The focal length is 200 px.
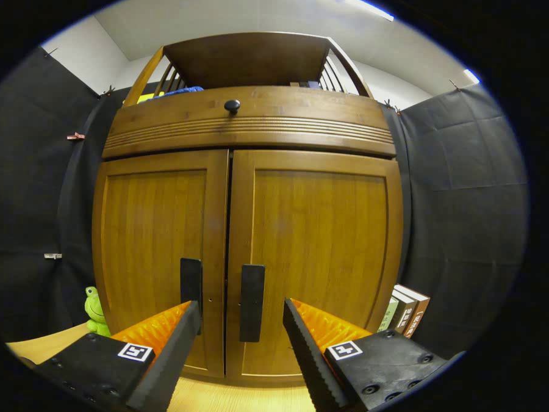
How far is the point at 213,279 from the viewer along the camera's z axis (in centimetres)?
26.3

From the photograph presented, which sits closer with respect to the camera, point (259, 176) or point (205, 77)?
point (259, 176)

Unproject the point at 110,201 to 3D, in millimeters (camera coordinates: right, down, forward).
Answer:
(-293, -13, 261)

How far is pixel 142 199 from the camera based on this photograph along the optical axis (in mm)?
268

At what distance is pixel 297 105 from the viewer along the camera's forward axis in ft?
0.996

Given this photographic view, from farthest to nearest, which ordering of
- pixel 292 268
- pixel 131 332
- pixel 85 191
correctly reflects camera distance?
pixel 85 191
pixel 292 268
pixel 131 332

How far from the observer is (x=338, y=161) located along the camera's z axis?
0.286m

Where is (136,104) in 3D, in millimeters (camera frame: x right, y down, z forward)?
(-289, -265, 298)

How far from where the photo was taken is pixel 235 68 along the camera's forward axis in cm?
60.2

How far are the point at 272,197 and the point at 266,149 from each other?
8.8 centimetres

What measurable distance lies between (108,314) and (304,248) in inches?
16.73

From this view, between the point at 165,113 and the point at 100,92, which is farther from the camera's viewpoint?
the point at 100,92

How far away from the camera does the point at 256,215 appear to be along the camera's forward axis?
27.6 cm

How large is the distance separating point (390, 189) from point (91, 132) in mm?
1259

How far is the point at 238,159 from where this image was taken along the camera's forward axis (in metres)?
0.282

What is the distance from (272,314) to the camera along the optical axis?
0.862ft

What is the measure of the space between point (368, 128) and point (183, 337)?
0.401 meters

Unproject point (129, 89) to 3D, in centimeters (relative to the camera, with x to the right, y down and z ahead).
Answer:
(-81.7, -83.2, 72.9)

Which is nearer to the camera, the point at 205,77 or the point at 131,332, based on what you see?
the point at 131,332

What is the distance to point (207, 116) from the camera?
11.52 inches

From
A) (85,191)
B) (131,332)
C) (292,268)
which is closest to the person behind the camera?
(131,332)

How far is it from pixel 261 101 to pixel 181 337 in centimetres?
37.5
